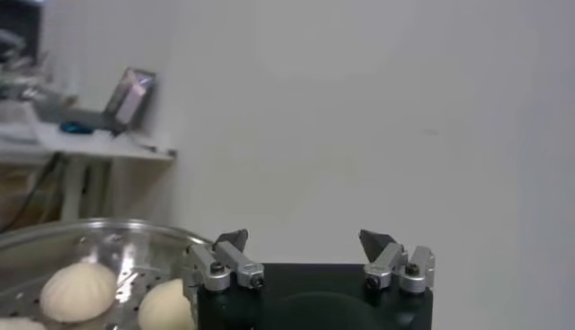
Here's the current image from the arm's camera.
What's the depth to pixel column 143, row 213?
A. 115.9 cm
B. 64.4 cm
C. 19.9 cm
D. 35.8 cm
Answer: A. 115.9 cm
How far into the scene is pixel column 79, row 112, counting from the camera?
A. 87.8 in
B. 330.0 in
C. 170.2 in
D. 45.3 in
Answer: D. 45.3 in
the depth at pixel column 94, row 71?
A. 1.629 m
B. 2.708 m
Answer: A. 1.629 m
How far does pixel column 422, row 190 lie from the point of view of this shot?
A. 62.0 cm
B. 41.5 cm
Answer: B. 41.5 cm
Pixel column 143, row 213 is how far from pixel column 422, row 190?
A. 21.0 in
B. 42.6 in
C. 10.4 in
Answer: B. 42.6 in
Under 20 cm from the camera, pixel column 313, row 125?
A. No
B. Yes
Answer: A. No
